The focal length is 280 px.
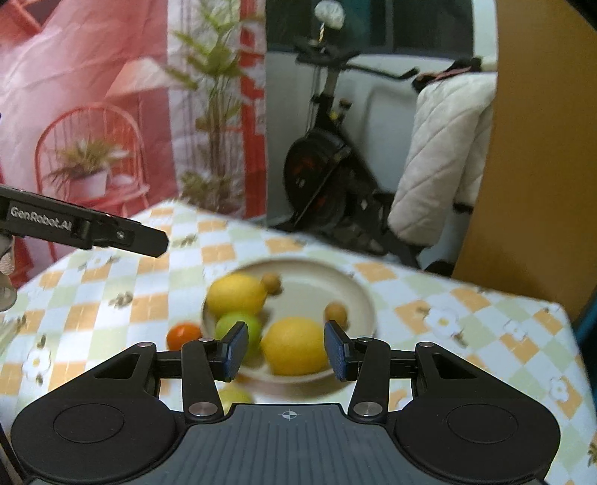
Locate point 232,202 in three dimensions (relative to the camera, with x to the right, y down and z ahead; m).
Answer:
(-0.275, -0.169, 1.142)

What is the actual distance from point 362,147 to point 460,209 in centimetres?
82.3

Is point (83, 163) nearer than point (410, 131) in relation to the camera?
Yes

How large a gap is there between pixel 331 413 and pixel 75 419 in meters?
0.06

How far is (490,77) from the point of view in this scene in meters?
0.49

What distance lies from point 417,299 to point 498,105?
380 mm

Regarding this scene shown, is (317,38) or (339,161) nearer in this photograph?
(339,161)

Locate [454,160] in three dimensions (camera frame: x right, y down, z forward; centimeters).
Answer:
(37.6, -20.2, 58.4)

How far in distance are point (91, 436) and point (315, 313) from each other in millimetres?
303

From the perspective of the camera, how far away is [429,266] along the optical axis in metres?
1.14

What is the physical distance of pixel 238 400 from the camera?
7.36 inches

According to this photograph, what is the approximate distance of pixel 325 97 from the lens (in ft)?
3.64

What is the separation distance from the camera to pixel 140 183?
88.1cm

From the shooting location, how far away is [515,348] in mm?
266

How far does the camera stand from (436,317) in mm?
325

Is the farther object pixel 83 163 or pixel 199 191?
pixel 199 191

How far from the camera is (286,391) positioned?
0.24 meters

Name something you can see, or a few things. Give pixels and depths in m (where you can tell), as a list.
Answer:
- orange (183, 335)
- yellow-green fruit (235, 397)
- beige plate (358, 295): 0.332 m
- green fruit (251, 329)
